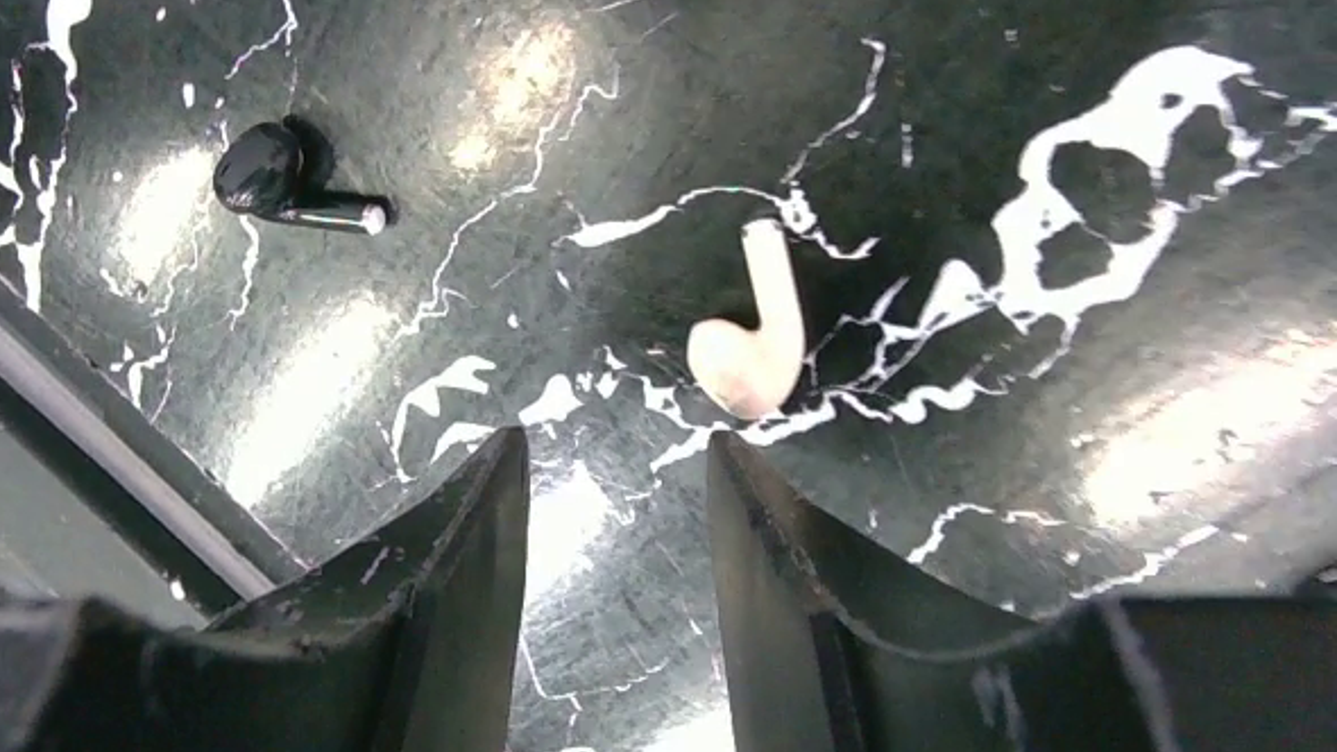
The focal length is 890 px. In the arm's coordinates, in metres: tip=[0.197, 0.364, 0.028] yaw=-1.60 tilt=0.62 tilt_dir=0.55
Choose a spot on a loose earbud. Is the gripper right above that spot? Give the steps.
Loose earbud: at (758, 340)
Going straight down, the gripper lands at: (643, 406)
Offset right in the image ≈ 0.022 m
Offset up in the image ≈ 0.017 m
Image right, in the arm's axes = (cos(yaw), sin(yaw)) = (cos(-1.60), sin(-1.60)) = (-0.029, -1.000)
Image up, in the arm's axes = (-sin(yaw), cos(yaw)) = (1.000, -0.029)
Move = offset right × image right + offset up × image up = 0.022 × (-0.029, -1.000) + 0.017 × (1.000, -0.029) = (0.016, -0.022) m
Goal = tip + move = (0.197, 0.364) + (0.016, -0.022) = (0.213, 0.342) m
Distance to move = √(0.016² + (-0.022)²) = 0.027 m
Lined up (within 0.02 m)? 0.027 ≥ 0.02, so no
